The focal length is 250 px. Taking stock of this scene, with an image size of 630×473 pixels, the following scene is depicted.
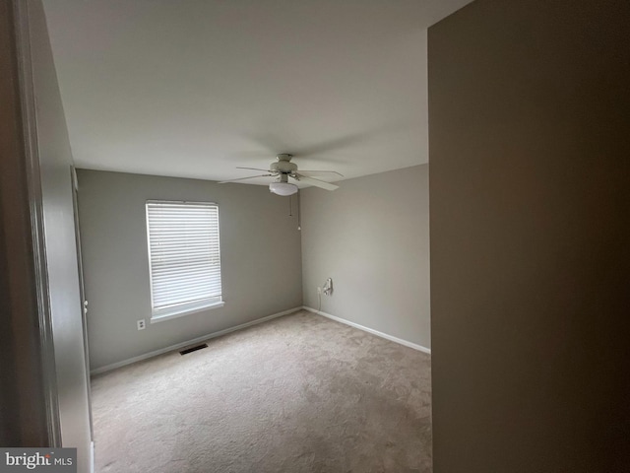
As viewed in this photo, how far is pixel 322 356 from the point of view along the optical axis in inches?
124

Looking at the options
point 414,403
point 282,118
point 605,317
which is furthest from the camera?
point 414,403

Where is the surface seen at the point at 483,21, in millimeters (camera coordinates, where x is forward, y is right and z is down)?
(864, 584, -744)

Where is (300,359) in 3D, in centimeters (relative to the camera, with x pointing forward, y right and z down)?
(307, -18, 151)

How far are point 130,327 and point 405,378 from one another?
10.8ft

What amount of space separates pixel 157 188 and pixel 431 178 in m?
3.41

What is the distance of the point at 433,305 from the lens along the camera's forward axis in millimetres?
1023

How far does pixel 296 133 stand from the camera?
199 cm

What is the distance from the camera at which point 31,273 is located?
0.41 meters

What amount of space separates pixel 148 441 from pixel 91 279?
1.89m

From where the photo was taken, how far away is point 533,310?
790mm

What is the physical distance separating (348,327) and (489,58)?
3789 mm

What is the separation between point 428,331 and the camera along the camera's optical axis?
3.12 meters

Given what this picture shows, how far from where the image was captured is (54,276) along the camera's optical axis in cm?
66

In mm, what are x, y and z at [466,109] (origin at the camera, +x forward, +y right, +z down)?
(912, 552, -462)

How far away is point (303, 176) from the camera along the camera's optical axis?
105 inches

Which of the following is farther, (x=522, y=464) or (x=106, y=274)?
(x=106, y=274)

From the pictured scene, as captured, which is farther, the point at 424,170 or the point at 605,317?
the point at 424,170

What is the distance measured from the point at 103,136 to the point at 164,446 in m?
2.41

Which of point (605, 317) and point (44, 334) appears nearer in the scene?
point (44, 334)

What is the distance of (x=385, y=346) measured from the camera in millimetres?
3387

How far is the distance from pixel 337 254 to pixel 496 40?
355cm

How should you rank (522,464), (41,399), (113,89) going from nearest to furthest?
(41,399)
(522,464)
(113,89)
